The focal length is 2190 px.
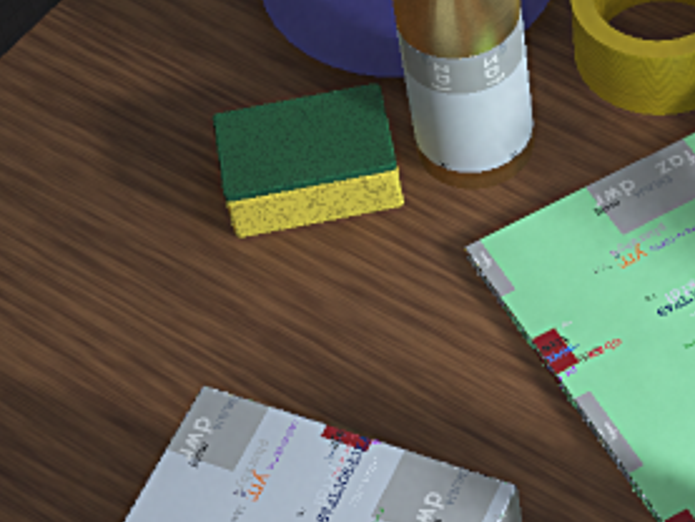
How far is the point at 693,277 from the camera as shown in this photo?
1148 millimetres

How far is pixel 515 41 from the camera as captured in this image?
1.146 metres

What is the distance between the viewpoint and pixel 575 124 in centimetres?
123.5

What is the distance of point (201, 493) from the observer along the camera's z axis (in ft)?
3.448

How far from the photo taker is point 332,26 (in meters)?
1.292

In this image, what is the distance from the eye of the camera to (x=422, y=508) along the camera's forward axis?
102.9cm
